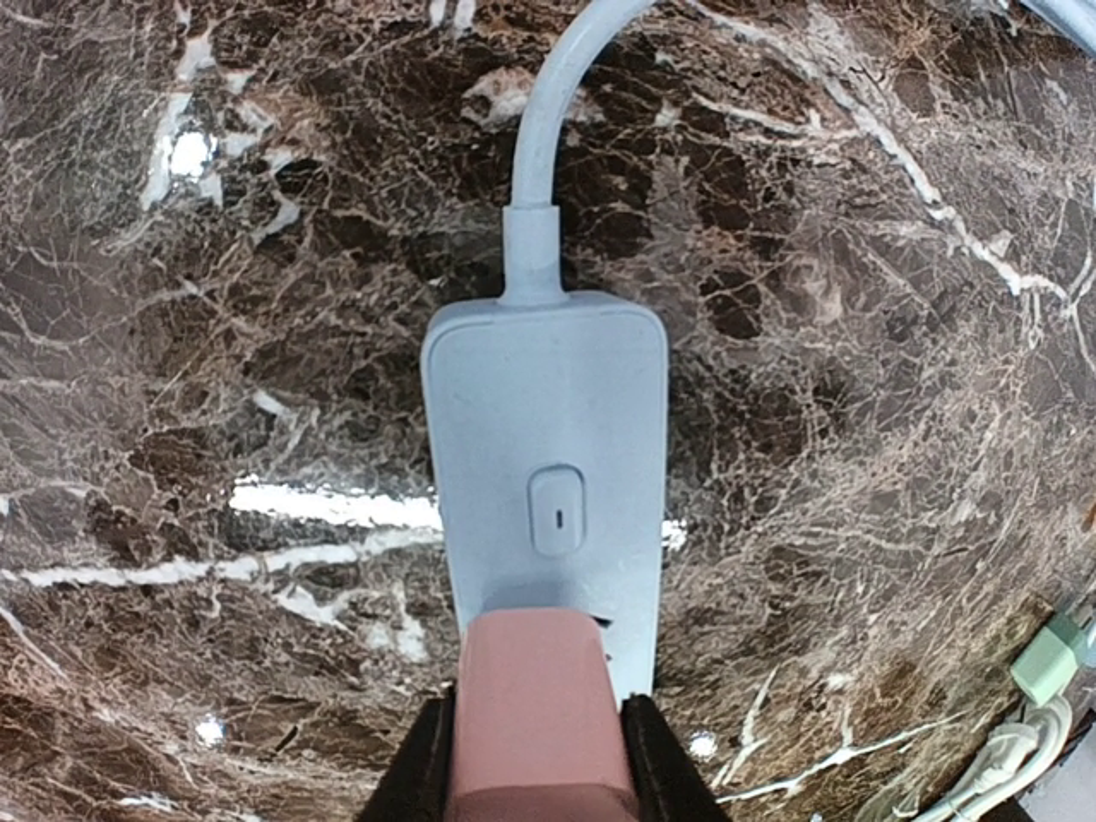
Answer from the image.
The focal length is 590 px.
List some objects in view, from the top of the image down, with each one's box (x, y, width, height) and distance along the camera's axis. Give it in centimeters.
1. white cable: [500, 0, 156, 307]; 10.0 cm
2. white power strip: [423, 293, 245, 407]; 10.3 cm

